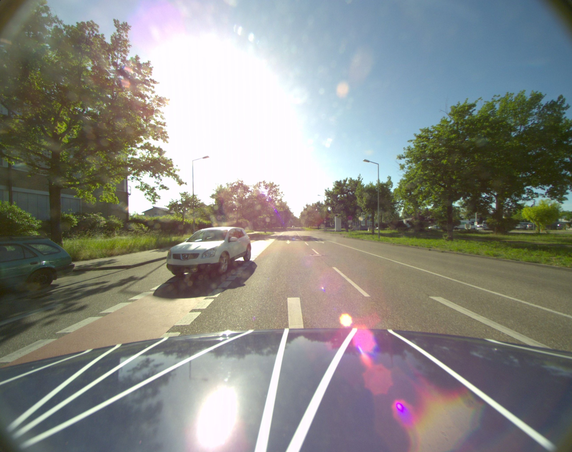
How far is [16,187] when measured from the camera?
1494cm

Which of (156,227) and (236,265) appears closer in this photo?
(236,265)

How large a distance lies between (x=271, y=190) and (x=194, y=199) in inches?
705

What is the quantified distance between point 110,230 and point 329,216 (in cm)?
6558

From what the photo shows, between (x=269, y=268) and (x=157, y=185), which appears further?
(x=157, y=185)

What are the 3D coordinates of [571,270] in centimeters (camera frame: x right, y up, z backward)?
(1022, -151, -721)

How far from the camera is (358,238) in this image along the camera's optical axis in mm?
24665

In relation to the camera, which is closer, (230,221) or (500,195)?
(500,195)

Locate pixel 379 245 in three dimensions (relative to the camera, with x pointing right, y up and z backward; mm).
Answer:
(7821, -1502, -17052)

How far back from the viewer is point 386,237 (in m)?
24.0

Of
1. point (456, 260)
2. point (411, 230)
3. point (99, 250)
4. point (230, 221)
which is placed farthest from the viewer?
point (230, 221)

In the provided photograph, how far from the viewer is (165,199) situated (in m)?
22.6

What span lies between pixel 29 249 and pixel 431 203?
2304cm

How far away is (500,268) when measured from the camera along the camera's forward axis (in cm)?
815

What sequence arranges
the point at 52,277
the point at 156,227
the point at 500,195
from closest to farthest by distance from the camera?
1. the point at 52,277
2. the point at 500,195
3. the point at 156,227

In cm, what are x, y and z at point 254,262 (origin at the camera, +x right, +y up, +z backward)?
(-149, -160, -934)

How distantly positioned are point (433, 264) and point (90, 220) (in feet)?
83.0

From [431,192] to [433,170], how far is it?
2.68 metres

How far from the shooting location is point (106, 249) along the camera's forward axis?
11.6 m

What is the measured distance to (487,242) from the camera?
14.8 meters

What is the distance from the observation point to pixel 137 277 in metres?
7.33

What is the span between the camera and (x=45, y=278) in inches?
221

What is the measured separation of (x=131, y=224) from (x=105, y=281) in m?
22.7
